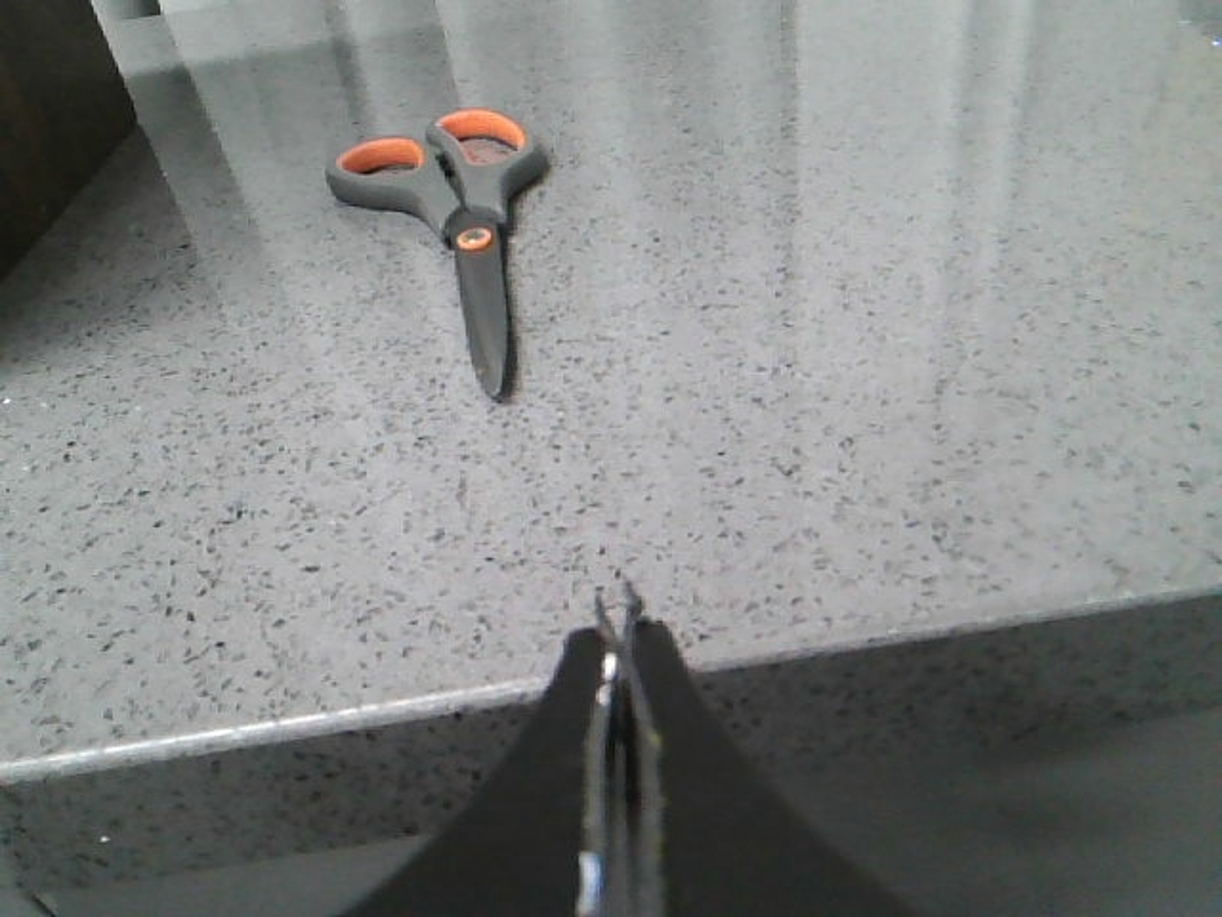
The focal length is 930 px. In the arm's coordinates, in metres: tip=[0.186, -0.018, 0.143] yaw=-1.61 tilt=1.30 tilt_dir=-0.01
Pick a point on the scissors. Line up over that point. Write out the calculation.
Scissors: pixel (461, 191)
Going straight down, the gripper lands at: (657, 850)
Gap right in the picture ≈ -0.052 m
Gap up in the picture ≈ 0.238 m
Picture right, in the arm's axes = (cos(yaw), sin(yaw)) = (cos(-1.61), sin(-1.61)) = (-0.039, -0.999)
Picture up, in the arm's axes = (-sin(yaw), cos(yaw)) = (0.999, -0.039)
Move = gap right · picture right + gap up · picture up = -0.052 · (-0.039, -0.999) + 0.238 · (0.999, -0.039) = (0.240, 0.043) m
Target = tip + move = (0.186, -0.018) + (0.240, 0.043) = (0.426, 0.025) m
Length of the move = √(0.240² + 0.043²) = 0.244 m
Lined up before the move (within 0.02 m)? 0.244 ≥ 0.02, so no
